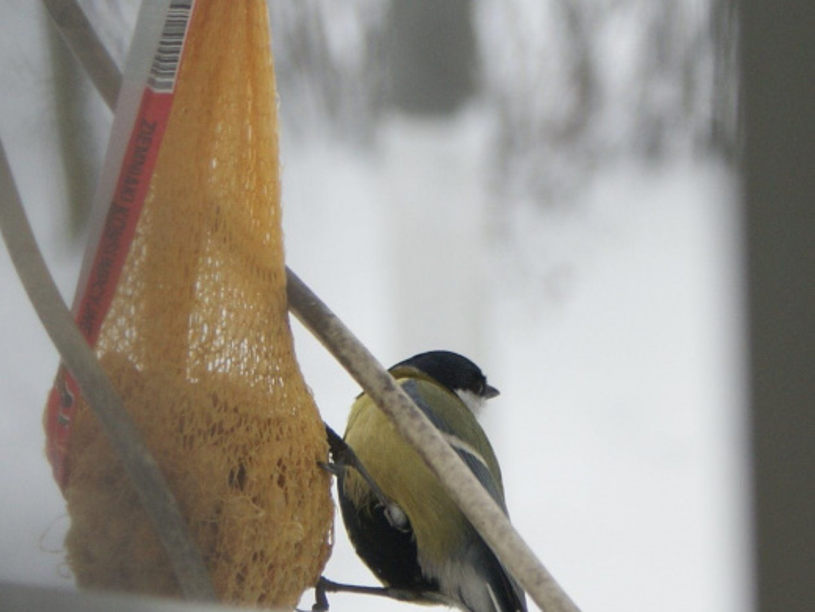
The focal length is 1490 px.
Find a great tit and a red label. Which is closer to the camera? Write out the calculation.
Great tit: at (420, 501), depth ≈ 64.7 cm
Red label: at (108, 264), depth ≈ 48.3 cm
Depths: 48.3 < 64.7
Closer to the camera: red label
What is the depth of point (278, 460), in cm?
52.0
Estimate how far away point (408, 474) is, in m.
0.646
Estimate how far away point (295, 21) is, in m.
0.705
